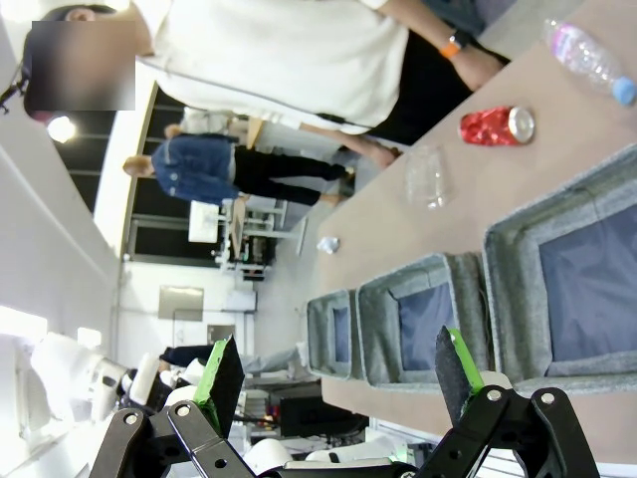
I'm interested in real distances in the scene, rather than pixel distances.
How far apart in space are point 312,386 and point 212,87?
1964 mm

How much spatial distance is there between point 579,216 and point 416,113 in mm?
482

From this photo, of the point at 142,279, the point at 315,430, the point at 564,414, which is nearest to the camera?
the point at 564,414

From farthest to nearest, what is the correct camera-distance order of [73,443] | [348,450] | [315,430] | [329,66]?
[73,443] → [315,430] → [348,450] → [329,66]

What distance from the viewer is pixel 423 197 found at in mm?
712

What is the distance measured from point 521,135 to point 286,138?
107.54 inches

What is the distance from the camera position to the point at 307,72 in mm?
643

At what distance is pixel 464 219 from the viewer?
59.8 cm

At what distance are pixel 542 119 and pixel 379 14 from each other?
1.165 ft

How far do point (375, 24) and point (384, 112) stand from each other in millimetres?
202

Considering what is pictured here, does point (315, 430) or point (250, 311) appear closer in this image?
point (315, 430)

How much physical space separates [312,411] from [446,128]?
71.91 inches

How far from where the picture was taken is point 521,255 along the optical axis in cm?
45.4

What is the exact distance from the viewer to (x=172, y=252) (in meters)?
5.672

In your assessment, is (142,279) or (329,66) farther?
(142,279)

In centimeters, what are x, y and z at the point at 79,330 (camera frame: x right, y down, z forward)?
(-254.2, 88.9, 325.8)

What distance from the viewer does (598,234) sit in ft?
1.128

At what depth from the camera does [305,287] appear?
12.621 feet

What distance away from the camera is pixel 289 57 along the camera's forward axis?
2.013 ft

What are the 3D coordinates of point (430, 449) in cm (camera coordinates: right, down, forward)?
(28.8, 51.2, 79.3)

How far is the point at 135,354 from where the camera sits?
4.957m

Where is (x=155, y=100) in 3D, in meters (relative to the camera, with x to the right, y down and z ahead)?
(-2.431, -2.221, 4.843)

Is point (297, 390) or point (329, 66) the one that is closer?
point (329, 66)
